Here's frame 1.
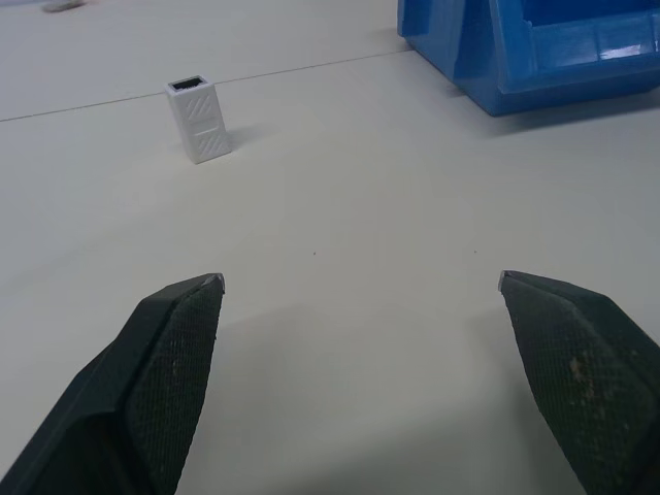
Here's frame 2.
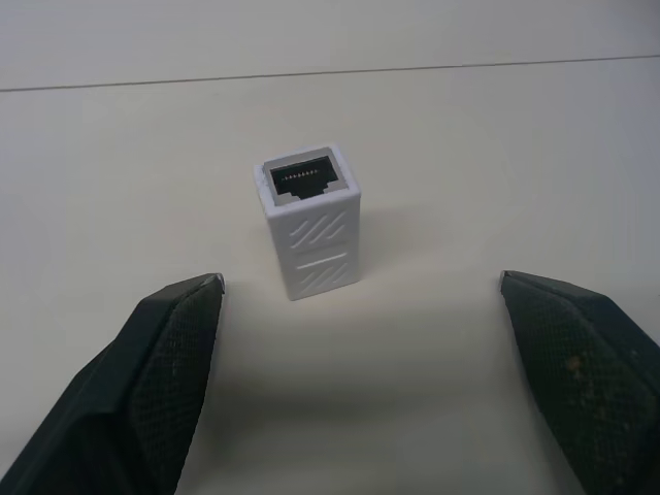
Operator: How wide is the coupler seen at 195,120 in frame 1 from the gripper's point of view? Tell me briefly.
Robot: The coupler seen at 195,120 in frame 1 is roughly 2.2 cm across.
